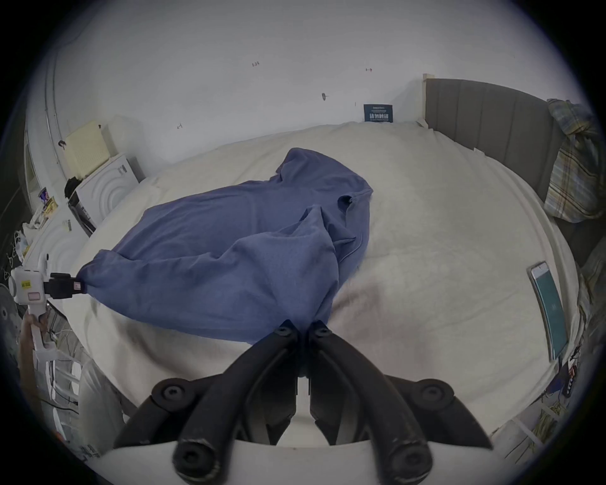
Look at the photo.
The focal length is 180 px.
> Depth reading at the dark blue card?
Around 80.4 centimetres
